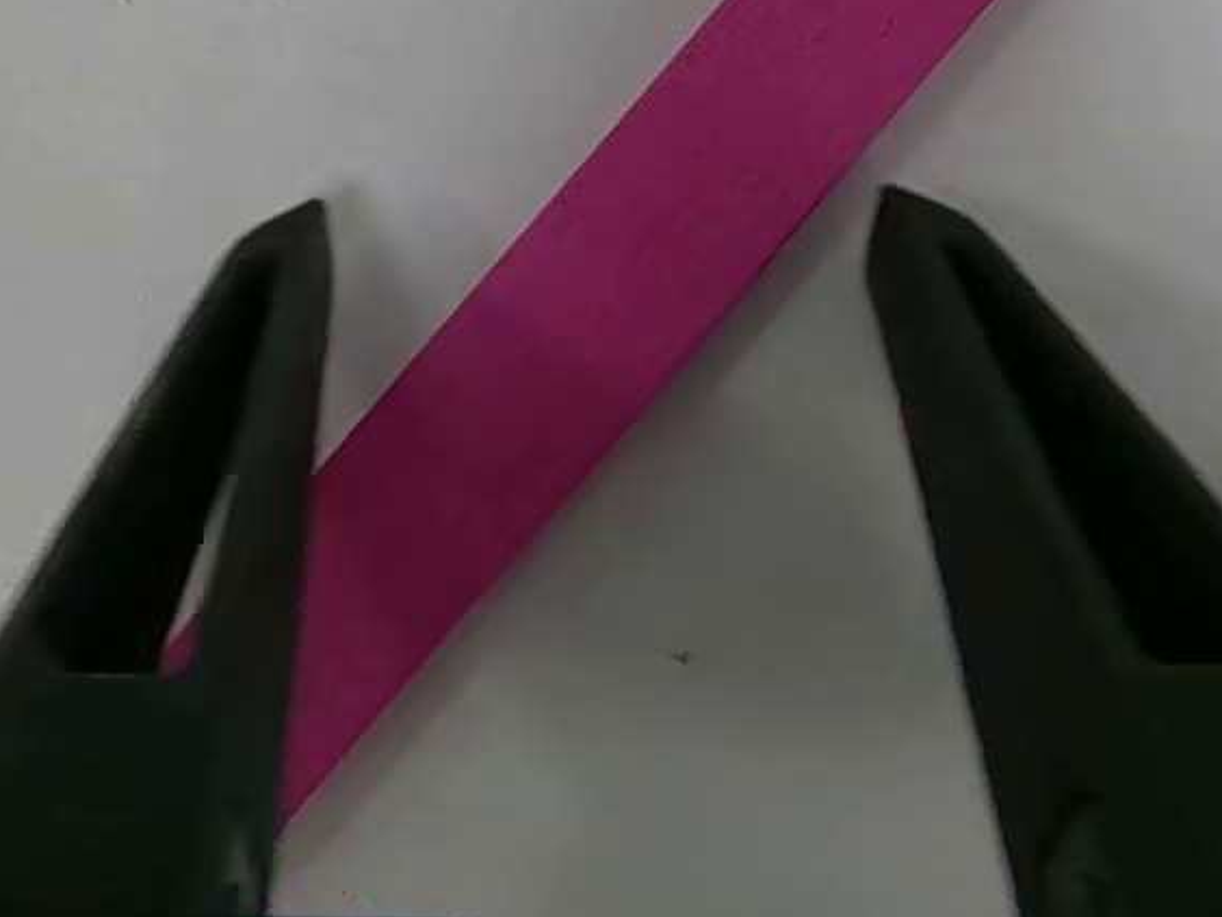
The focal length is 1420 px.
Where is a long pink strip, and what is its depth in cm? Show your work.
Pixel: (659, 233)
Edge pixels: (552, 199), (706, 332)
Size in pixels = √((706 - 552)² + (332 - 199)²) = 203 px
True size ≈ 1.8 cm
Depth = focal length × true size / size in pixels = 1420 × 1.8 / 203 = 12.6 cm
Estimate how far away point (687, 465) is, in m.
0.128
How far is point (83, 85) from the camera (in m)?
0.137
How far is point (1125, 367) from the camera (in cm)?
12.6
